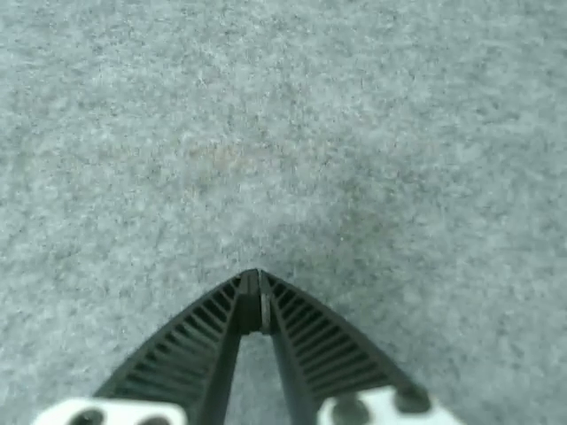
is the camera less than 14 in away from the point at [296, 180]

yes

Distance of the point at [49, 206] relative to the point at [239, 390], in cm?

Roughly 11.2 cm in a straight line.

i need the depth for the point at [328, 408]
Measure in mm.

Close to 74 mm.

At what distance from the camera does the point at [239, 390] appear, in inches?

I'd estimate 5.9 in.

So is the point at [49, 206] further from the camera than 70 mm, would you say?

yes

